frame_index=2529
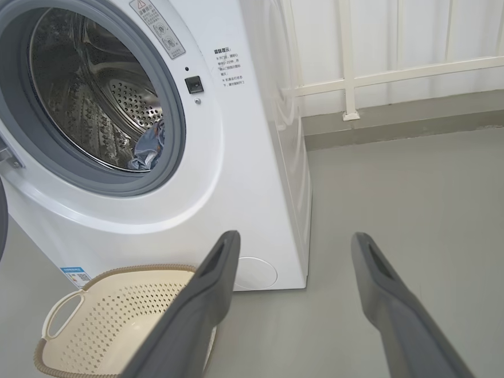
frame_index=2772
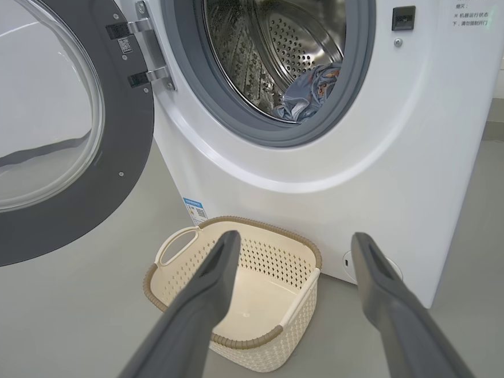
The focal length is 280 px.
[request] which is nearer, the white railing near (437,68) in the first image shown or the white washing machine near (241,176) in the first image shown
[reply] Looking at the white railing near (437,68) in the first image shown and the white washing machine near (241,176) in the first image shown, the camera sits closer to the white washing machine.
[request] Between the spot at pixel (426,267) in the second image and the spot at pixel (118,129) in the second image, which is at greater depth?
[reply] Depth comparison of the spot at pixel (426,267) in the second image and the spot at pixel (118,129) in the second image: the farther is the spot at pixel (118,129) in the second image.
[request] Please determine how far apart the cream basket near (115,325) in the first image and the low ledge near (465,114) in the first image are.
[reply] The 3D distance between the cream basket near (115,325) in the first image and the low ledge near (465,114) in the first image comes to 123.4 cm.
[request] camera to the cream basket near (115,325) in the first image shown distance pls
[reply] The cream basket near (115,325) in the first image shown is at a depth of 61.5 cm.
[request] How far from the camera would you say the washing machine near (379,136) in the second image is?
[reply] The depth of the washing machine near (379,136) in the second image is 32.8 cm.
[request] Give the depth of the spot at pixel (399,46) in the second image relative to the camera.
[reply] From where the picture was taken, the spot at pixel (399,46) in the second image is about 26.7 cm away.
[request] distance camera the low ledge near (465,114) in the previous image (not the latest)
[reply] Seen from the camera, the low ledge near (465,114) in the previous image (not the latest) lies at a depth of 91.8 cm.
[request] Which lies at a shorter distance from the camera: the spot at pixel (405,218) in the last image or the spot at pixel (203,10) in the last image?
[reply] Between the spot at pixel (203,10) in the last image and the spot at pixel (405,218) in the last image, the nearer to the camera turns out to be the spot at pixel (405,218) in the last image.
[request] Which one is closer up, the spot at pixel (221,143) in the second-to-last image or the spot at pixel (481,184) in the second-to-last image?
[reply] Of the spot at pixel (481,184) in the second-to-last image and the spot at pixel (221,143) in the second-to-last image, the one nearer the lens is the spot at pixel (221,143) in the second-to-last image.
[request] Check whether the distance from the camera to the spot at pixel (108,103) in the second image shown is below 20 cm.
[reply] no
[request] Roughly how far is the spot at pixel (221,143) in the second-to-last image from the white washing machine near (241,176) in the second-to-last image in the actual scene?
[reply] The estimated distance from the white washing machine near (241,176) in the second-to-last image to the spot at pixel (221,143) in the second-to-last image is 5.9 cm.
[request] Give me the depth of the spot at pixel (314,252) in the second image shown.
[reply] From the look of it, the spot at pixel (314,252) in the second image shown is 44.0 cm from the camera.
